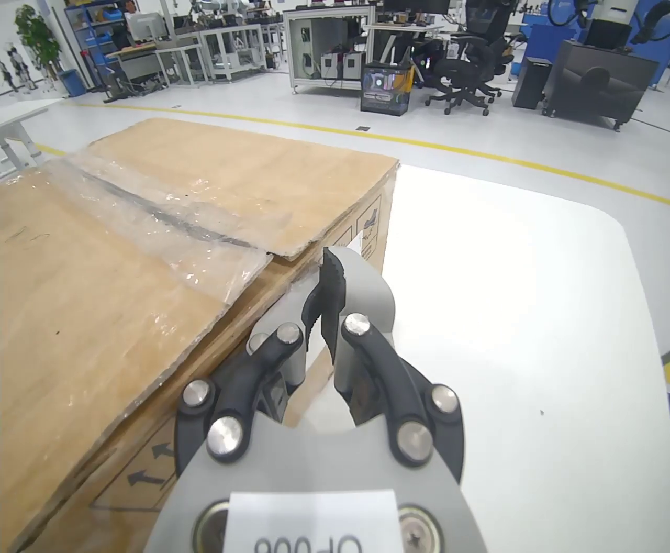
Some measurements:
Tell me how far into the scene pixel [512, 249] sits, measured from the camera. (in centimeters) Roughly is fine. about 34 cm
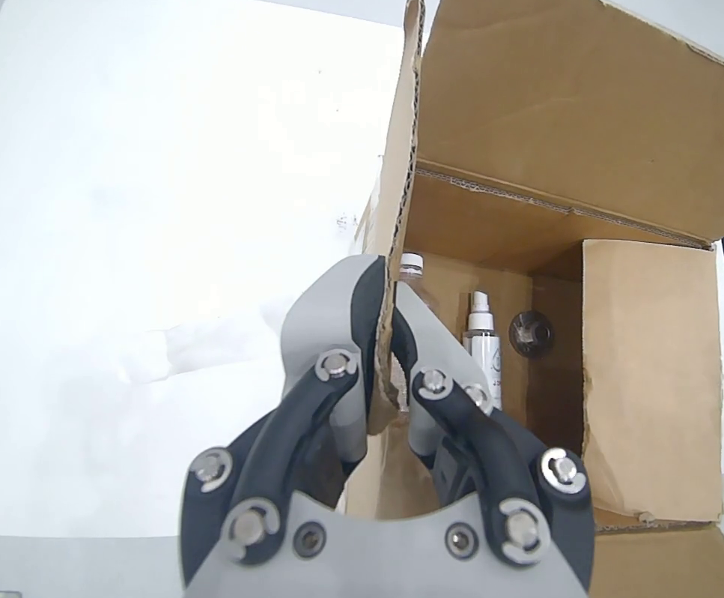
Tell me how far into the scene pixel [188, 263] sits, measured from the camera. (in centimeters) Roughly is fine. about 35 cm
